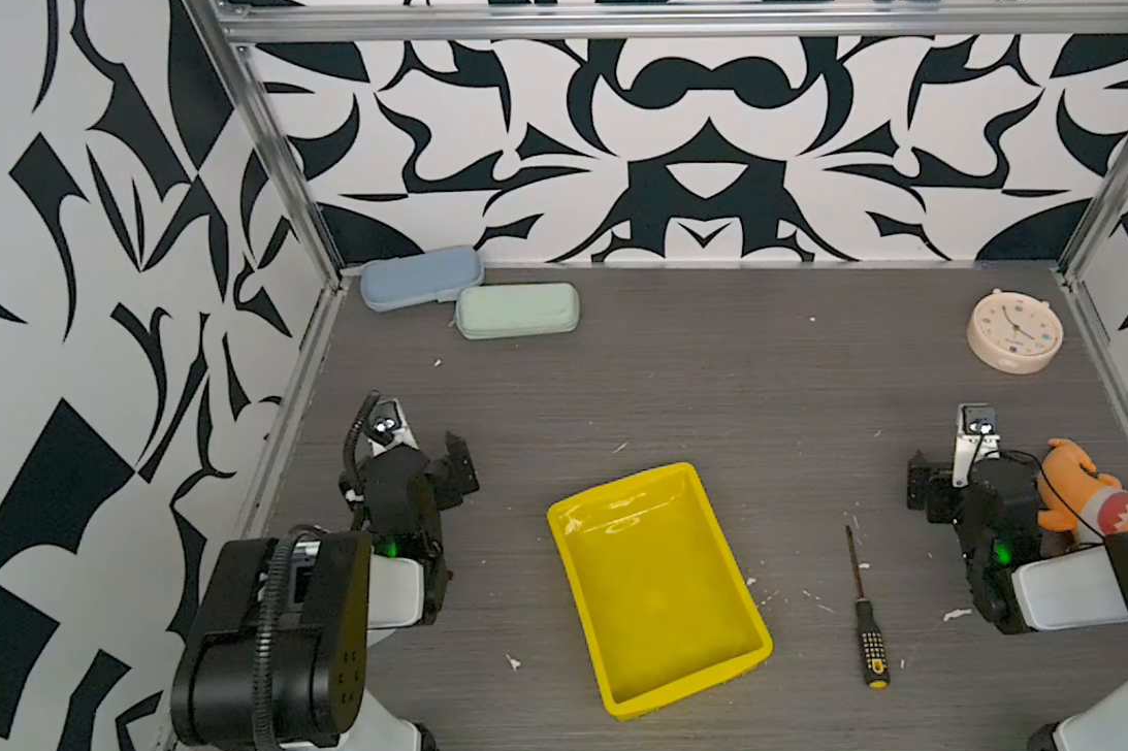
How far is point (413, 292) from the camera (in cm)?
116.6
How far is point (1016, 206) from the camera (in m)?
1.202
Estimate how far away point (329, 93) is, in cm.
104.0
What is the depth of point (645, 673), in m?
0.836
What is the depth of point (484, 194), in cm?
118.3
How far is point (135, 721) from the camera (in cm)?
82.6
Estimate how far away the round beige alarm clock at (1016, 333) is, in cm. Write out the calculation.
Physical size ≈ 13.6 cm
Edges: (967, 325), (1064, 341)
Size in the image = √((1064 − 967)² + (341 − 325)²) = 98 px
Focal length ≈ 780 px
Distance = focal length × physical size ÷ size in the image = 780 × 13.6 ÷ 98 = 108.2 cm
